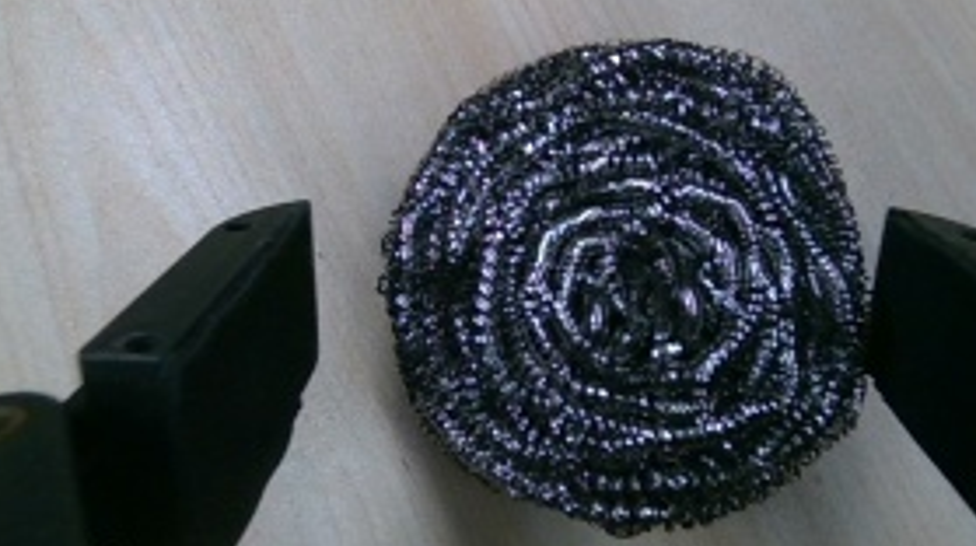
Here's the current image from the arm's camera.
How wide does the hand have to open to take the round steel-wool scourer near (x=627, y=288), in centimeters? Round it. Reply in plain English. Maybe 5cm.
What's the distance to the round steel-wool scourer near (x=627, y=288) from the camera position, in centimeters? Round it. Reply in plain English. Somewhere near 8cm.
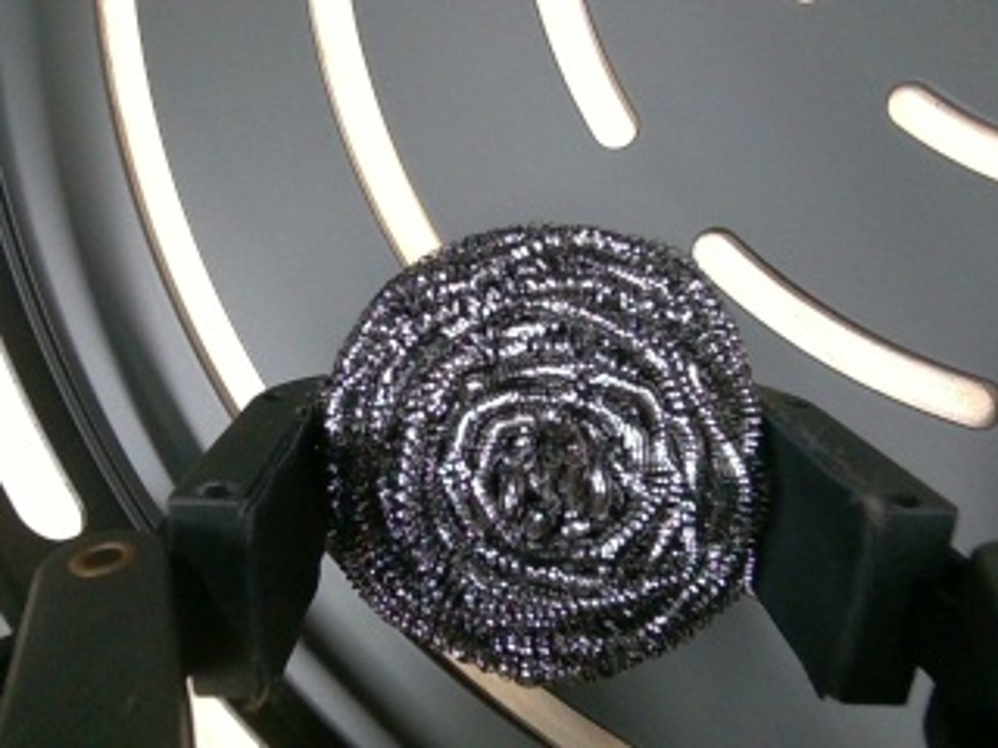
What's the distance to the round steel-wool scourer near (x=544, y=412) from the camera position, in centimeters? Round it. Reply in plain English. Somewhere near 7cm.
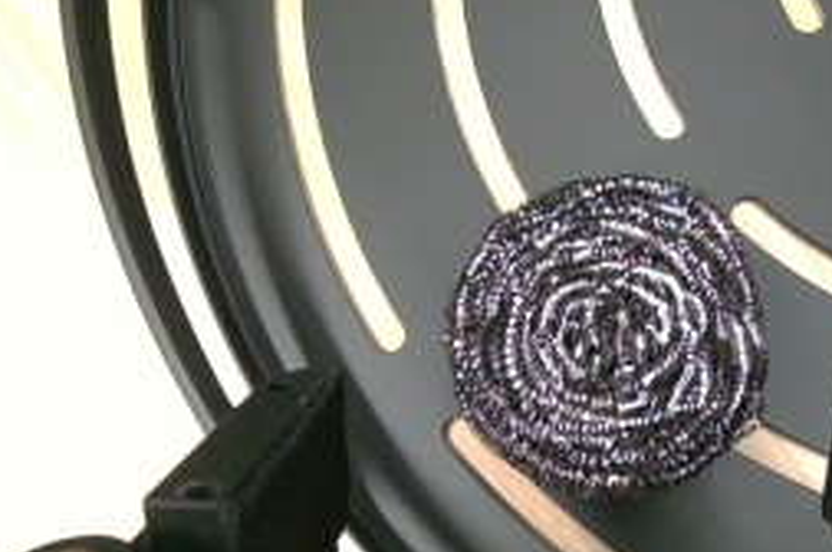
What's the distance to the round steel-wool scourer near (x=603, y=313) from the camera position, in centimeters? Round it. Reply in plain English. Somewhere near 12cm.
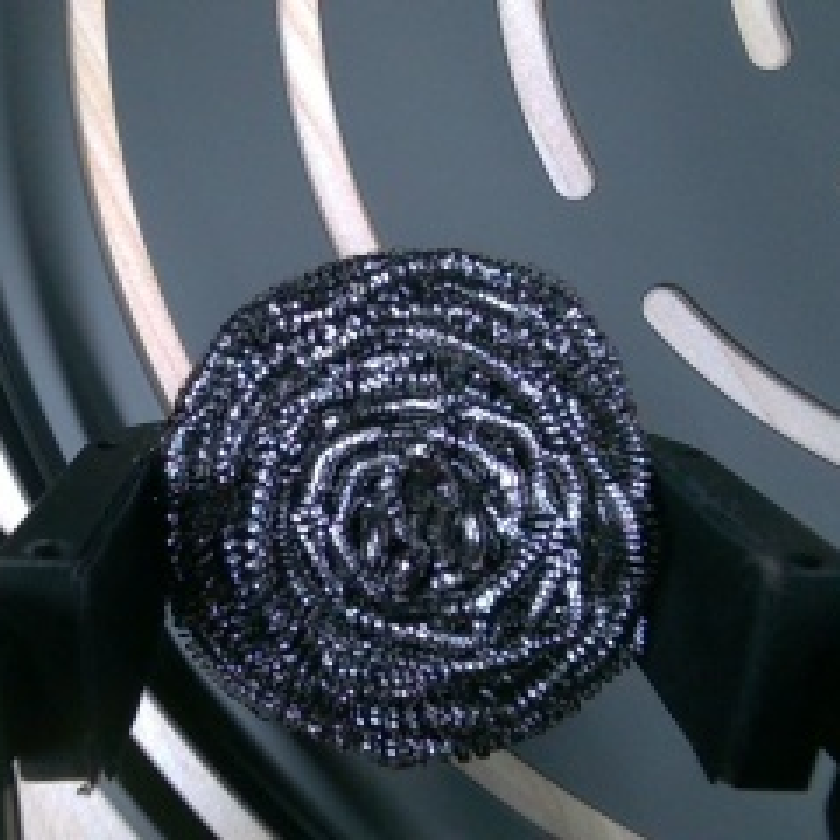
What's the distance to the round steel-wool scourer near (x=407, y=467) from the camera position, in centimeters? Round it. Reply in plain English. Somewhere near 7cm.
